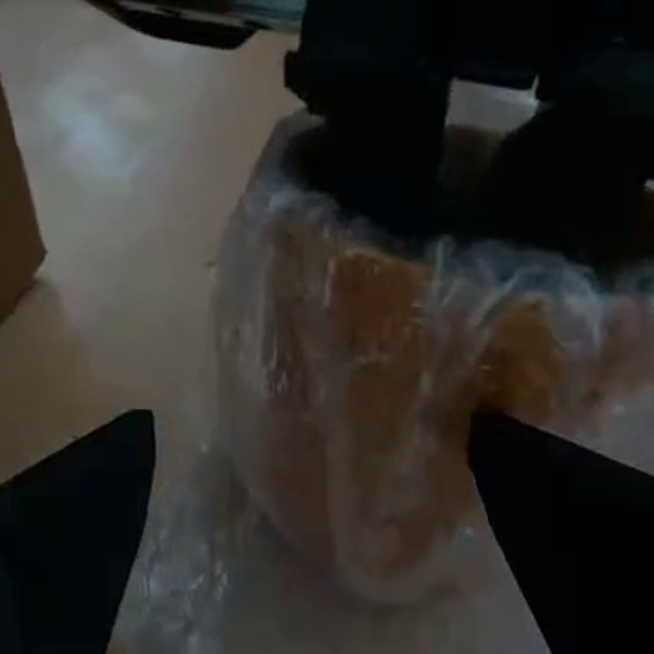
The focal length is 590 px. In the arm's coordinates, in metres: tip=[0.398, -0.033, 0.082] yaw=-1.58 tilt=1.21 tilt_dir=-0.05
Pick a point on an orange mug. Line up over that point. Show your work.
Orange mug: pixel (472, 395)
Spot straight below the gripper: (269, 620)
Gap right in the image ≈ 0.031 m
Gap up in the image ≈ 0.008 m
Image right, in the arm's axes = (cos(yaw), sin(yaw)) = (cos(-1.58), sin(-1.58)) = (-0.009, -1.000)
Image up, in the arm's axes = (-sin(yaw), cos(yaw)) = (1.000, -0.009)
Move = gap right * image right + gap up * image up = 0.031 * (-0.009, -1.000) + 0.008 * (1.000, -0.009) = (0.008, -0.031) m
Goal = tip + move = (0.398, -0.033) + (0.008, -0.031) = (0.406, -0.064) m
Distance to move = sqrt(0.008^2 + (-0.031)^2) = 0.032 m
Lined up before the move (within 0.02 m)? 0.032 >= 0.02, so no
